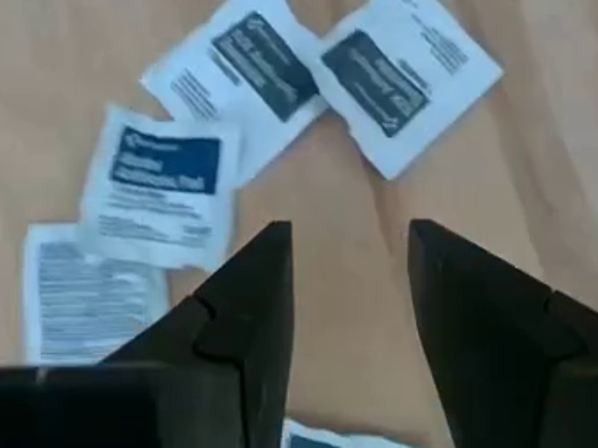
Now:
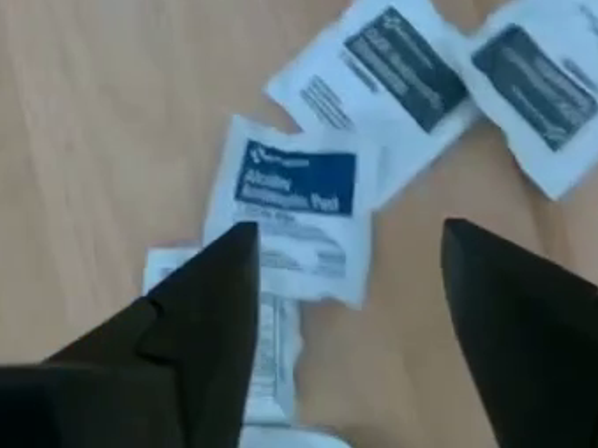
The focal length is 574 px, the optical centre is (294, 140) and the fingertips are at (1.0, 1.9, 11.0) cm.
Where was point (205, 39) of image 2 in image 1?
[86, 35]
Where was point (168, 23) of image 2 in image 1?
[52, 20]
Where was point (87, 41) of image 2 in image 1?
out of view
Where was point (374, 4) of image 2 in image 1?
[240, 8]
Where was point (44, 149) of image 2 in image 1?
out of view
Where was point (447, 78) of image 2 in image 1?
[301, 74]
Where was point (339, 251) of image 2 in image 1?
[203, 224]
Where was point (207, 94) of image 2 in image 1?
[87, 86]
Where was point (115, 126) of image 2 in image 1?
out of view
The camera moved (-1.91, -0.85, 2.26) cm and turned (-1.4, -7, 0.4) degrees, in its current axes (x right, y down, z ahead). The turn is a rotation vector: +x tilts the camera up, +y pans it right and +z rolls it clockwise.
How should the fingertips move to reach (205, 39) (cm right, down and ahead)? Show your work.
In image 1: (86, 35)
Lens distortion: small
Corrected for the turn = (86, 35) rotated by (1.4, 7, -0.4) degrees = (161, 26)
Parallax in x = 161 - 205 = -44 px
Pixels from centre = 161 - 294 = -133 px
Depth = (focal length * move right - pixels from centre * move ahead) / parallax = (574 * (-1.91) - (-133) * 2.26) / (-44) = (-1096.34 - (-300.58)) / (-44) = -795.76 / (-44) = 18.1 cm
Right of the camera = (x - centre x) * depth / focal length = (205 - 294) * 18.1 / 574 = -2.8 cm
Down from the camera = (y - centre y) * depth / focal length = (39 - 140) * 18.1 / 574 = -3.2 cm
Offset = (right, down, depth) - fingertips = (-2.8, -3.2, 18.1) - (1.0, 1.9, 11.0) = (-3.8, -5.1, 7.1) cm
Is that point where the fingertips would close? no
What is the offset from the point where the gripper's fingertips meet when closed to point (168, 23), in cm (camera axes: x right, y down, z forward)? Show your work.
In image 1: (52, 20)
Lens distortion: small
Corrected for the turn = (52, 20) rotated by (1.4, 7, -0.4) degrees = (129, 12)
Parallax in x = 129 - 168 = -39 px
Pixels from centre = 129 - 294 = -165 px
Depth = (focal length * move right - pixels from centre * move ahead) / parallax = (574 * (-1.91) - (-165) * 2.26) / (-39) = (-1096.34 - (-372.9)) / (-39) = -723.44 / (-39) = 18.5 cm
Right of the camera = (x - centre x) * depth / focal length = (168 - 294) * 18.5 / 574 = -4.1 cm
Down from the camera = (y - centre y) * depth / focal length = (23 - 140) * 18.5 / 574 = -3.8 cm
Offset = (right, down, depth) - fingertips = (-4.1, -3.8, 18.5) - (1.0, 1.9, 11.0) = (-5.1, -5.7, 7.5) cm
Is that point where the fingertips would close? no
